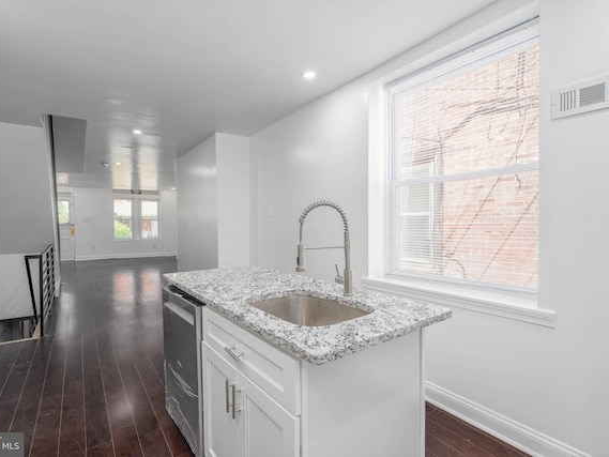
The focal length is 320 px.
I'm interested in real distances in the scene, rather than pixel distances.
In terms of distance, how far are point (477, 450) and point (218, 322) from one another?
1601mm

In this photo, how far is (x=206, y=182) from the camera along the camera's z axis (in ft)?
14.7

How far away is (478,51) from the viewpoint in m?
2.09

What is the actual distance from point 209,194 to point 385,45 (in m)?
2.99

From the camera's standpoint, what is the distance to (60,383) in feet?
7.99

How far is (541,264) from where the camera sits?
1.71 meters

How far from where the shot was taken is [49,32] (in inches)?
74.4

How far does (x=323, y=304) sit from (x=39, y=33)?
237cm

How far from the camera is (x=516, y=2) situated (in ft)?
5.82

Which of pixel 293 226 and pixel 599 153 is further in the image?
pixel 293 226

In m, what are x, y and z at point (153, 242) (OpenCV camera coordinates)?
(-5.35, 0.49, 10.98)

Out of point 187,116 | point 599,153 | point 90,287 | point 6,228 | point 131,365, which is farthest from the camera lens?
point 90,287

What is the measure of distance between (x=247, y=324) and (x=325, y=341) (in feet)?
1.09

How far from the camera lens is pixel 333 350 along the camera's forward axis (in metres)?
0.93

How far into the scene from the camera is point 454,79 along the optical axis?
2.26 metres

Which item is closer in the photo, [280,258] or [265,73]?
[265,73]

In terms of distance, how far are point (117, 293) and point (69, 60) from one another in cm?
435

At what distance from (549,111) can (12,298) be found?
685cm

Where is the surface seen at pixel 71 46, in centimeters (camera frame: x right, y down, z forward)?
(-155, -121, 204)

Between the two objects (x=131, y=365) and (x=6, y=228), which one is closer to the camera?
(x=131, y=365)

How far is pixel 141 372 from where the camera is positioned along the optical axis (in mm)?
2625

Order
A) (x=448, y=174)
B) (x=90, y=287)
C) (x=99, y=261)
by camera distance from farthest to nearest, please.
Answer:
(x=99, y=261), (x=90, y=287), (x=448, y=174)

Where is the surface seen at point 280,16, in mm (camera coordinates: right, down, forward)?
(-143, -1245, 1859)
